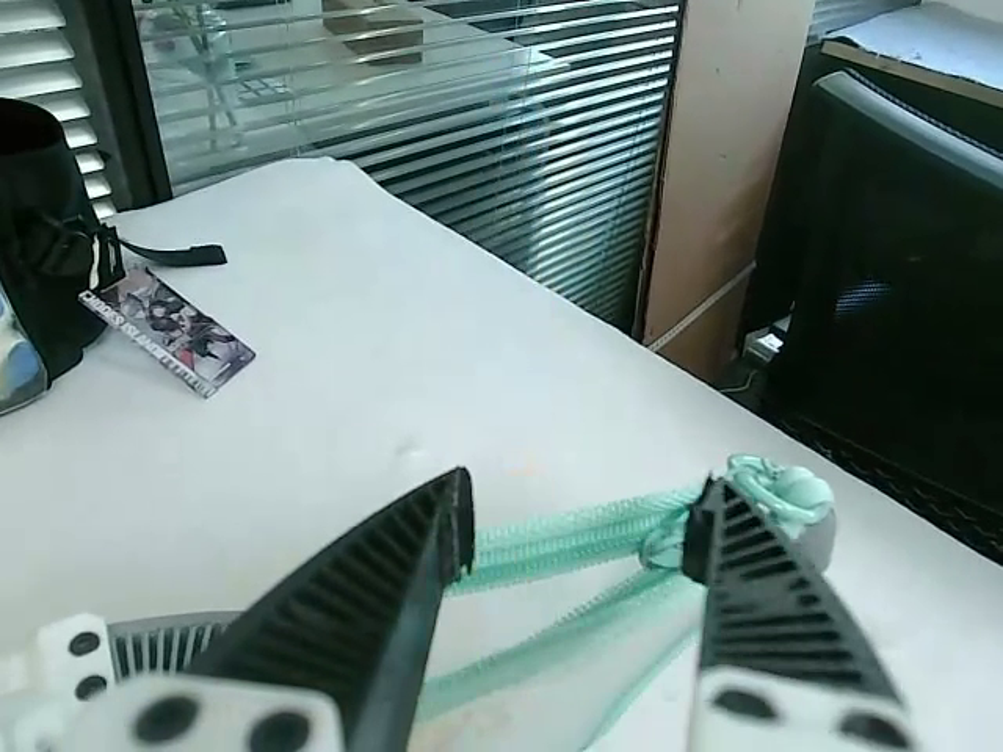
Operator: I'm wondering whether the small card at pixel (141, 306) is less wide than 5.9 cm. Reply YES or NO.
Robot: YES
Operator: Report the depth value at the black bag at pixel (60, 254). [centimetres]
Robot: 40.9 cm or so.
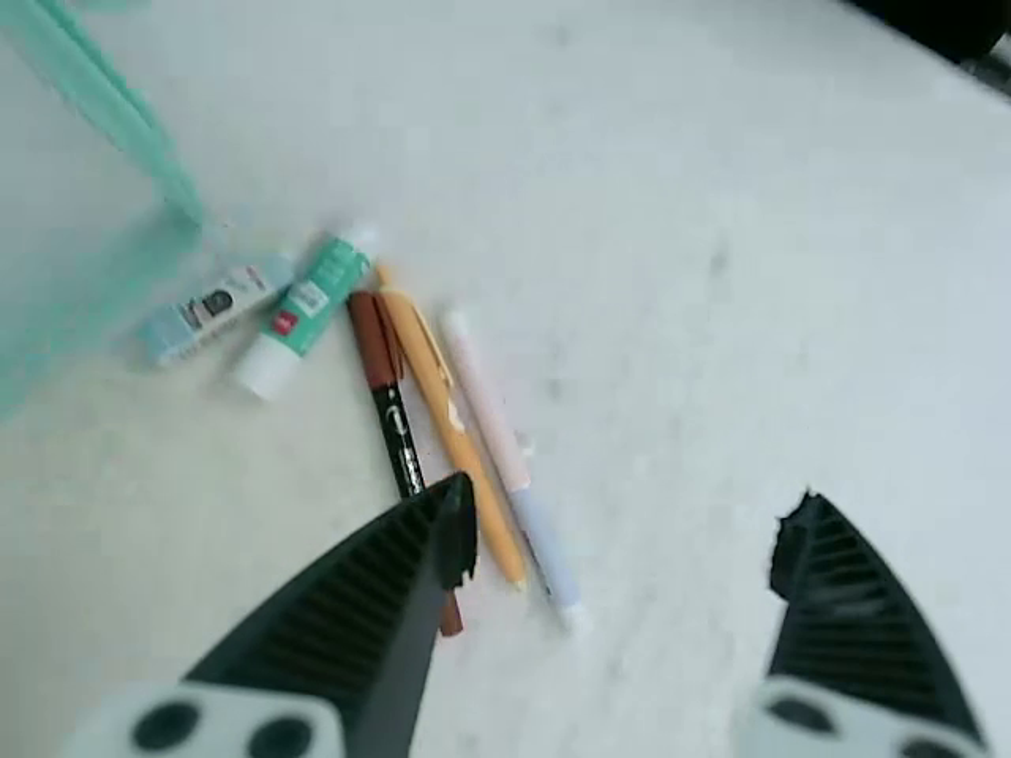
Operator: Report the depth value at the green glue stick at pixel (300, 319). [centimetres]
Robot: 27.0 cm or so.
